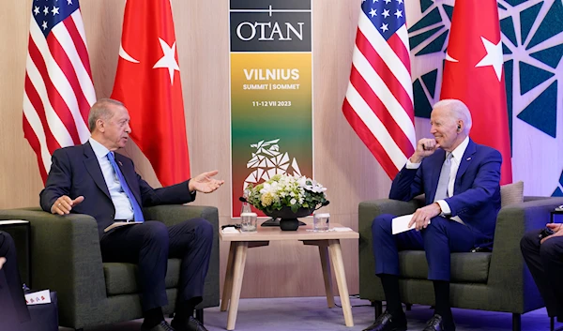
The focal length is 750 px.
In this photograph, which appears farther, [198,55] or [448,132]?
[198,55]

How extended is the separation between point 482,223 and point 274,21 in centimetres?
219

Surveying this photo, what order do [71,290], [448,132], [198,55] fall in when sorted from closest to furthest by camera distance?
1. [71,290]
2. [448,132]
3. [198,55]

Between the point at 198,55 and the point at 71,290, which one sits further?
the point at 198,55

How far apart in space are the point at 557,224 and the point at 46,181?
112 inches

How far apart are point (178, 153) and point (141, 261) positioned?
46.0 inches

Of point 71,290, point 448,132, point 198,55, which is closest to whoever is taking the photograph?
point 71,290

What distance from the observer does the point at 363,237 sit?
4477 millimetres

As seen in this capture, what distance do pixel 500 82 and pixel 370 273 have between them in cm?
156

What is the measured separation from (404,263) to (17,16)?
126 inches

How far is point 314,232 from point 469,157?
39.4 inches

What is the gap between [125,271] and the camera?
390cm

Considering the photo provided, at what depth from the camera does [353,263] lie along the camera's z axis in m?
5.52

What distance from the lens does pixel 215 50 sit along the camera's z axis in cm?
541

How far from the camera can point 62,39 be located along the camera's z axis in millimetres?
4812

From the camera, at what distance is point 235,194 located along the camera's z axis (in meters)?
5.42

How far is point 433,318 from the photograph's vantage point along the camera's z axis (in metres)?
3.98

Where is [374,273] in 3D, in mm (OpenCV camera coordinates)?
(548, 634, 4410)

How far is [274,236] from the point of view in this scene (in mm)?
4285

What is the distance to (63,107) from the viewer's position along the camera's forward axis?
4.73 metres

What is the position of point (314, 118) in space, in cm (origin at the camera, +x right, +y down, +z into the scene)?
(24, -34, 546)

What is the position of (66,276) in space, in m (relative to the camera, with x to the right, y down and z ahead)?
(-1.07, 0.55, 3.72)

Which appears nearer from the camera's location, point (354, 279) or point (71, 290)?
point (71, 290)
